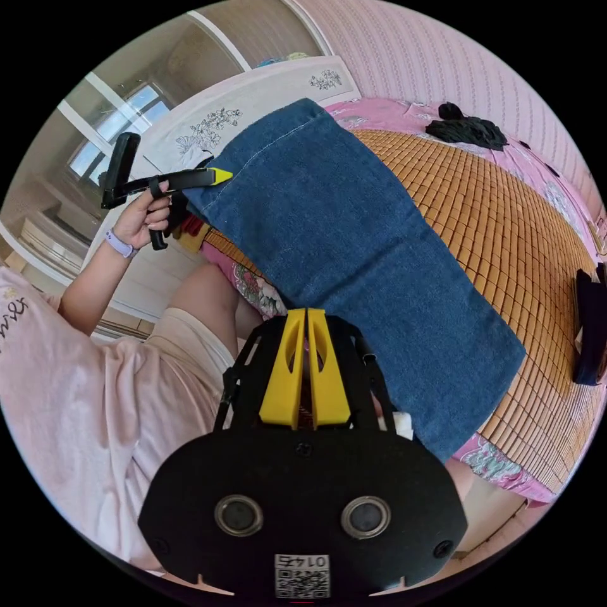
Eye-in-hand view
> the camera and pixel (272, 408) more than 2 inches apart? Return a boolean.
true
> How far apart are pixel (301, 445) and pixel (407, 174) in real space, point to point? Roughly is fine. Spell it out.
twenty-eight inches
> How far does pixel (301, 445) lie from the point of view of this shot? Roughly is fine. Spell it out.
two inches
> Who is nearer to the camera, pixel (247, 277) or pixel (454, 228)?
pixel (454, 228)
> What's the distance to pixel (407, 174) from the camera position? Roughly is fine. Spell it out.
seventeen inches
